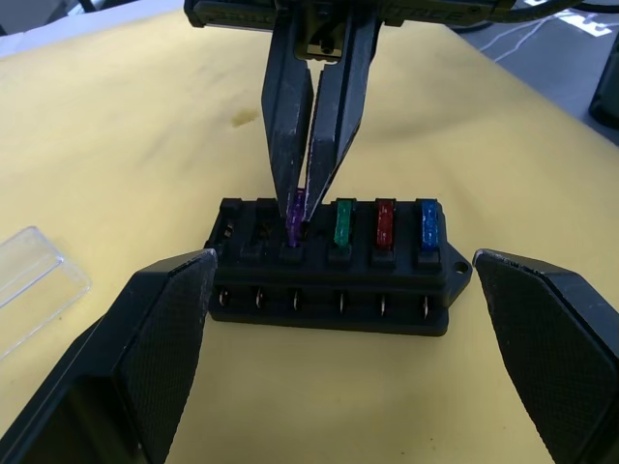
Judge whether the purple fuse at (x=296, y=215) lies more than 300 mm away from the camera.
no
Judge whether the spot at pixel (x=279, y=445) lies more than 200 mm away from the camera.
no
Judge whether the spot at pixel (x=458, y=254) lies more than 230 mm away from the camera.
no
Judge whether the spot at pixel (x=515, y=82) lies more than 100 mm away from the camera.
yes
